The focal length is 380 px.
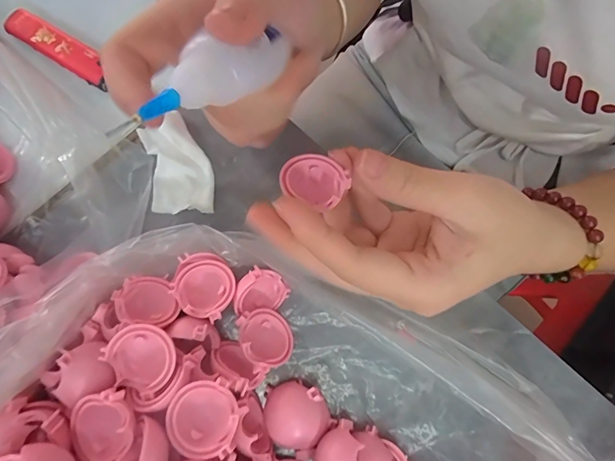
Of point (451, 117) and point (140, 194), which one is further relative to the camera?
point (451, 117)

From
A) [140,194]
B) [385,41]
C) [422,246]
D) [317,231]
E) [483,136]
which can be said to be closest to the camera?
[317,231]

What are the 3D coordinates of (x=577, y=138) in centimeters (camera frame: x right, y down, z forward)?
(22.0, -7.5, 30.8)

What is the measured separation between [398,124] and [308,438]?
12.61 inches

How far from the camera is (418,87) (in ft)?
1.230

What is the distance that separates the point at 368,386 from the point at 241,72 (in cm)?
16.5

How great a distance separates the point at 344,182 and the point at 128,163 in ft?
0.449

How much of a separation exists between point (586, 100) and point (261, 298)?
231 mm

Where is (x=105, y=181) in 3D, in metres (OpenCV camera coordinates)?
(-0.118, -0.029, 0.221)

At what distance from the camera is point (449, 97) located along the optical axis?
36.3cm

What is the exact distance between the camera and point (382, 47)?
42.2 centimetres

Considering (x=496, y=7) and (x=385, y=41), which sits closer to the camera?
(x=496, y=7)

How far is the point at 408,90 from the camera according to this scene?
379 millimetres

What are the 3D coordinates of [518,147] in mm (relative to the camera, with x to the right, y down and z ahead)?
(193, -76, 346)

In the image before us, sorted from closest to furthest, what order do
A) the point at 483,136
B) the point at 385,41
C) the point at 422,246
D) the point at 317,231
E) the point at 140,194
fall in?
the point at 317,231 < the point at 422,246 < the point at 140,194 < the point at 483,136 < the point at 385,41

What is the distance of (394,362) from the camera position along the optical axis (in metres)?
0.207

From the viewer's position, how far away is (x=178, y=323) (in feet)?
0.601

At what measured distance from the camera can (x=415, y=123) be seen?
0.382 m

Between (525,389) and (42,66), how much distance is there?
32.6 cm

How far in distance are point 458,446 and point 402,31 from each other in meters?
0.398

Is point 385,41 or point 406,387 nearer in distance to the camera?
point 406,387

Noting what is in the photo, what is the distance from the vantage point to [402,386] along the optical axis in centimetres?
20.3

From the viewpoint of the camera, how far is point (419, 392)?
0.203m
